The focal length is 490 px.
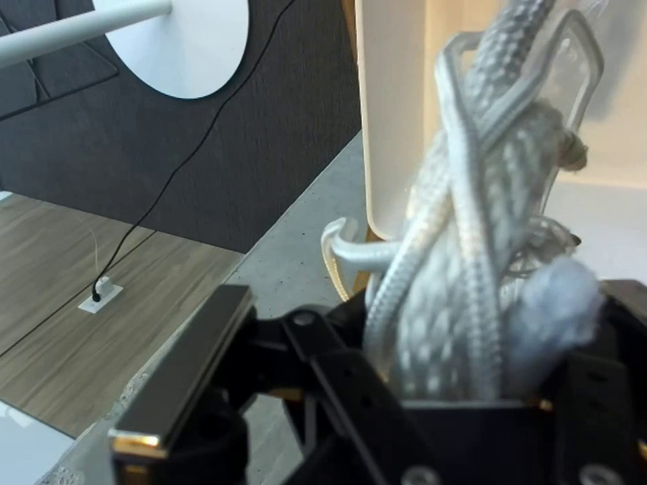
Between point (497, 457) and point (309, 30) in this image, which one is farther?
point (309, 30)

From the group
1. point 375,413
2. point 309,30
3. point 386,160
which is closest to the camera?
point 375,413

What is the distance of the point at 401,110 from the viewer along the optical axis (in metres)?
0.524

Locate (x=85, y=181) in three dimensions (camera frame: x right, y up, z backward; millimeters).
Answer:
(-1030, 264, -2102)

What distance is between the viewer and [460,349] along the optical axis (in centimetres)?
12.0

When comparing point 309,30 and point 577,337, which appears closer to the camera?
point 577,337

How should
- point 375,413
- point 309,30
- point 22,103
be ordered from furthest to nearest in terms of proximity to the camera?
point 22,103 → point 309,30 → point 375,413

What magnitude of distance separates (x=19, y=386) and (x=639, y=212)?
1.609m

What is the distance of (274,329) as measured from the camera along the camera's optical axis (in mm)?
129

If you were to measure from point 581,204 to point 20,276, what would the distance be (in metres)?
1.933

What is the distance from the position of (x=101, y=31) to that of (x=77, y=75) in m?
0.656

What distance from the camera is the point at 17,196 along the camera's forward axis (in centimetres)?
229.0

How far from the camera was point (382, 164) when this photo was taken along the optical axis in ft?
1.662

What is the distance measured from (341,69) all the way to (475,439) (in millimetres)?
1373

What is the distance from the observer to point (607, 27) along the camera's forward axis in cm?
46.9

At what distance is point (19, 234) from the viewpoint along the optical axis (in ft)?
6.749

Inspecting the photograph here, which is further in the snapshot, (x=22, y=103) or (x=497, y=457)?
(x=22, y=103)

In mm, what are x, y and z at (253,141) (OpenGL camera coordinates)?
(-232, 333, -1615)

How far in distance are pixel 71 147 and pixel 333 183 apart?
4.824ft

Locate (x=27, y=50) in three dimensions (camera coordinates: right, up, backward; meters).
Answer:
(-0.640, 0.415, -1.048)

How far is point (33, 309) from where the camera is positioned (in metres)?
1.696

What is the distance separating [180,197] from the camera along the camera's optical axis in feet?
6.216

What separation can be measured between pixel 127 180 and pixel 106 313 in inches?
23.11
